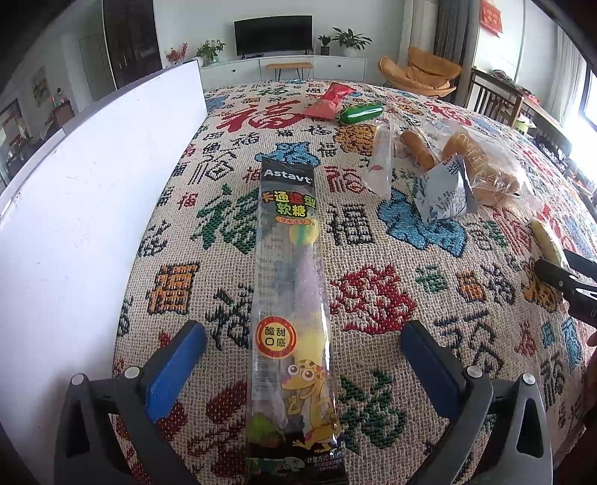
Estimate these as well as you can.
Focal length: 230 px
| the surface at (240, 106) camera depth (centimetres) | 31.3 |
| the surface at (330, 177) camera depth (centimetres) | 18.6 |
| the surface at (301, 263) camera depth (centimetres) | 12.0 |
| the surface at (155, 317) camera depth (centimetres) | 11.3 |
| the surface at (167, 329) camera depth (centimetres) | 11.0 |
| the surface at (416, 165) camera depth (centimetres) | 20.3 |
